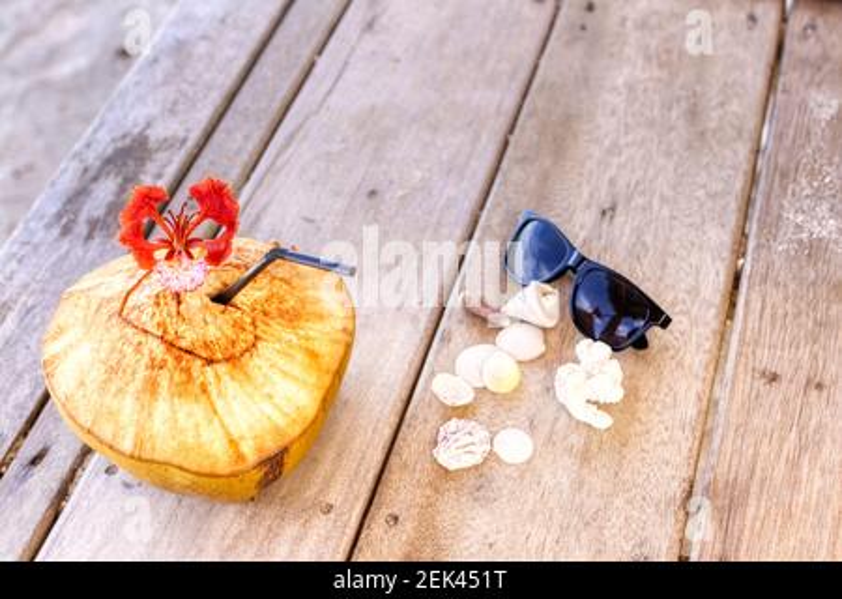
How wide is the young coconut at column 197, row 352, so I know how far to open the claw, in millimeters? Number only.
182

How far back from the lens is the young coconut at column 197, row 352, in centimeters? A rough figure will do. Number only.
91

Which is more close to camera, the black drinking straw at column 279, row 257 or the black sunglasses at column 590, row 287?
black drinking straw

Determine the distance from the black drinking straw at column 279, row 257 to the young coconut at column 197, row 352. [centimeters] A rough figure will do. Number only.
8

